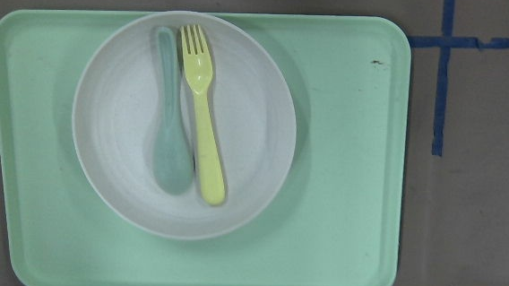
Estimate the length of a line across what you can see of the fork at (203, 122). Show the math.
True size ≈ 16.0 cm
Opposite edges: (193, 25), (213, 204)
Size in the image = sqrt((213 - 193)^2 + (204 - 25)^2) = 180 px
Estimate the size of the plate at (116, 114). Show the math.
True size ≈ 19.8 cm
Opposite edges: (103, 43), (265, 206)
Size in the image = sqrt((265 - 103)^2 + (206 - 43)^2) = 230 px
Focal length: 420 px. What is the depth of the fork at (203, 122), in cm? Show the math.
Depth = focal length * true size / size in the image = 420 * 16.0 / 180 = 37.3 cm
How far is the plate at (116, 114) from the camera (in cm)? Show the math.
Depth = focal length * true size / size in the image = 420 * 19.8 / 230 = 36.2 cm
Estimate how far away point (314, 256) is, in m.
0.409
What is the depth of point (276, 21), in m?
0.372
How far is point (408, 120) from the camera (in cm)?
38.9
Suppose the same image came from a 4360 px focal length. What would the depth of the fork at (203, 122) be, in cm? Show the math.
Depth = focal length * true size / size in the image = 4360 * 16.0 / 180 = 387.6 cm
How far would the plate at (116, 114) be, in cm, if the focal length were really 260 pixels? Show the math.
Depth = focal length * true size / size in the image = 260 * 19.8 / 230 = 22.4 cm
